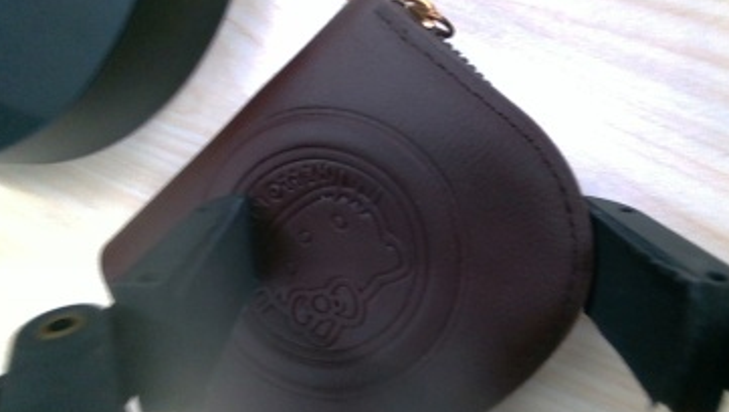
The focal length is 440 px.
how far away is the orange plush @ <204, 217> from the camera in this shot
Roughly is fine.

The camera can't see the orange plush from here.

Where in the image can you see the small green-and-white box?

I don't see the small green-and-white box anywhere in the frame.

